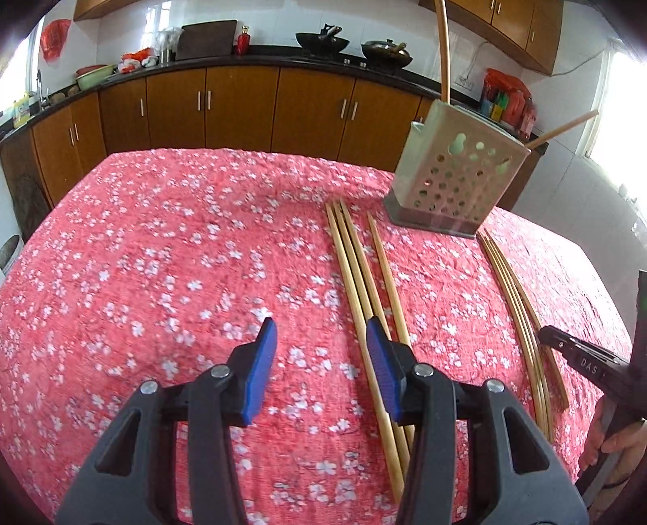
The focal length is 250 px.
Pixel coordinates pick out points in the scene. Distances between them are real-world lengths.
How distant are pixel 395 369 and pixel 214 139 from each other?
4.776 feet

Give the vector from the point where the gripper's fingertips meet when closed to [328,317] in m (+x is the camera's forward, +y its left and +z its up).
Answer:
(0.042, -0.005, -0.003)

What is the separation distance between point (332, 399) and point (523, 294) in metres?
0.264

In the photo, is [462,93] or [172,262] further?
[462,93]

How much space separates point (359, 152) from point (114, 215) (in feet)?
4.395

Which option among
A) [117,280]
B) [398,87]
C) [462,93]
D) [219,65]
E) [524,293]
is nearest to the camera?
[117,280]

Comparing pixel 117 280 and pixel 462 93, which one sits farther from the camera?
pixel 462 93

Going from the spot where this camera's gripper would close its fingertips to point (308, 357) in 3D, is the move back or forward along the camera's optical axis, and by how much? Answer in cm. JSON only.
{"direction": "forward", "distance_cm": 1.9}

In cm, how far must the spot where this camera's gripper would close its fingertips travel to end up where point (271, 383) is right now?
4.7

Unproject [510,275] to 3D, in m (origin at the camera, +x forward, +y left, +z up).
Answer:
(0.242, -0.230, -0.015)

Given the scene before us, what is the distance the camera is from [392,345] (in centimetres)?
9.3

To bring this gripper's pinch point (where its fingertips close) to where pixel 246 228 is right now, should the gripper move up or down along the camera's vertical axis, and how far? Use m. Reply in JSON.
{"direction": "up", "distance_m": 0.067}

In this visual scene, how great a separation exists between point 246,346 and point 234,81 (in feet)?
4.395

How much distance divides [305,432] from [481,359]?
0.495 ft

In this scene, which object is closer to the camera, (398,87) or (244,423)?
(244,423)

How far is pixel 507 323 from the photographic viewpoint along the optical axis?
0.646ft

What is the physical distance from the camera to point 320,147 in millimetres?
1286

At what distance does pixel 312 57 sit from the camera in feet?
3.478

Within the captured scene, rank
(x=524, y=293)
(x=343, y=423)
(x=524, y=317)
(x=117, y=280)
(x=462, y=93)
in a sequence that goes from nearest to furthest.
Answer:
(x=343, y=423) → (x=117, y=280) → (x=524, y=317) → (x=524, y=293) → (x=462, y=93)

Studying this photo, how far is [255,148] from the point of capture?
4.105ft

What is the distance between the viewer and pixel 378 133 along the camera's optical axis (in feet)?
4.036

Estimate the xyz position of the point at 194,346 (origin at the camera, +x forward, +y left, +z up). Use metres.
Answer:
(0.137, 0.082, -0.052)

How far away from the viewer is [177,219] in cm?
21.1

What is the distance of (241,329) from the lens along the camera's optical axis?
0.153 m

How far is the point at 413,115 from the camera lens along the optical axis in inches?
45.07

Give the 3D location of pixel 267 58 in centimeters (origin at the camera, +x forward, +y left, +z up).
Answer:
(91.9, 27.8, 104.1)

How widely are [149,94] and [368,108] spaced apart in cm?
123.1
